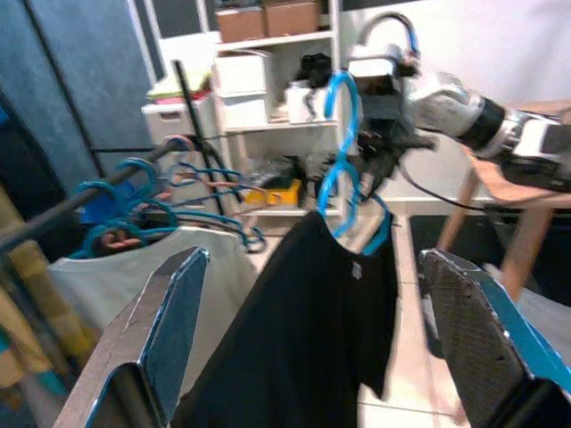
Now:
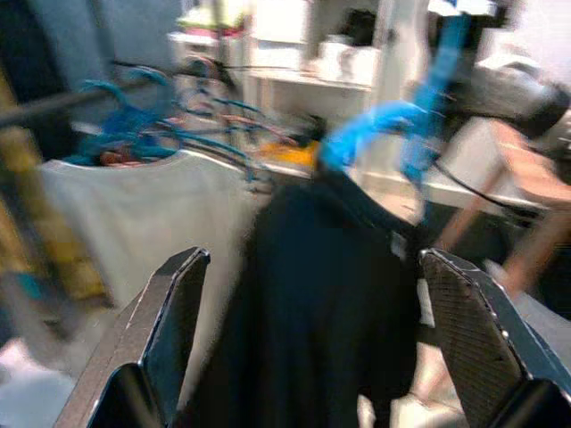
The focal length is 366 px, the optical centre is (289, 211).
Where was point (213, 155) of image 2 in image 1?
[207, 225]
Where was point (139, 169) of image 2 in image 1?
[140, 252]
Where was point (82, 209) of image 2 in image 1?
[91, 298]
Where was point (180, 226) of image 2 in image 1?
hidden
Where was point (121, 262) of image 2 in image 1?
hidden
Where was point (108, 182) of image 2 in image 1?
[112, 268]
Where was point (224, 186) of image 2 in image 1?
[219, 249]
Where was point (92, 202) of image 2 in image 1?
[99, 290]
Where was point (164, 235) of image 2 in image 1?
hidden
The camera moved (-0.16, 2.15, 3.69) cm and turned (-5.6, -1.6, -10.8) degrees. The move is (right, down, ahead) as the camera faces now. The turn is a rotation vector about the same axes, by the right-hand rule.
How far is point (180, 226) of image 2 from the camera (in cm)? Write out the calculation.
In image 1: hidden, so can't triangulate
Depth by eye ≈ 55.2 cm
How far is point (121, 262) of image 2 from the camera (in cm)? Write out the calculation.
In image 1: hidden, so can't triangulate
Depth by eye ≈ 51.8 cm
